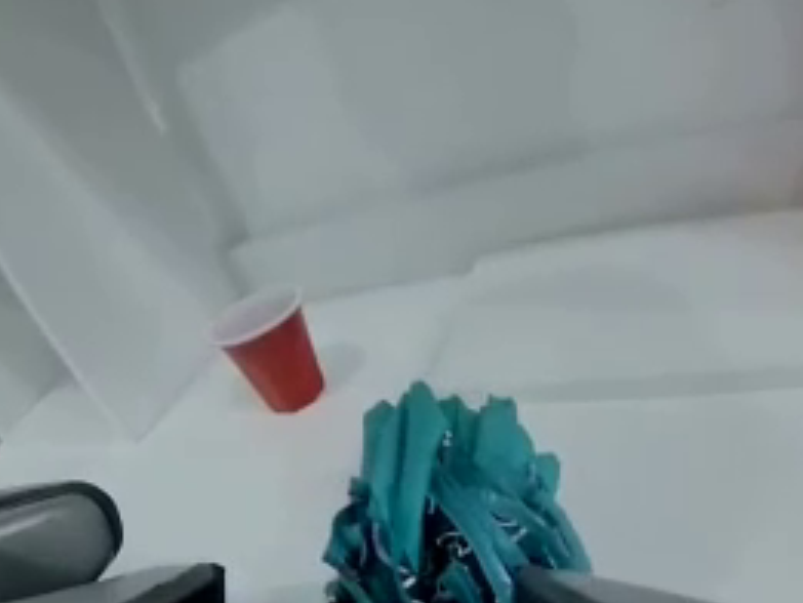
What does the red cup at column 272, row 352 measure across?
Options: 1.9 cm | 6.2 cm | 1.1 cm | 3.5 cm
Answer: 6.2 cm
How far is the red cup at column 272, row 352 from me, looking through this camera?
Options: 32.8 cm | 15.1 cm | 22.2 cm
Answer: 32.8 cm
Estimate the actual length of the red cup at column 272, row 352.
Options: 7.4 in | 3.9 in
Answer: 3.9 in
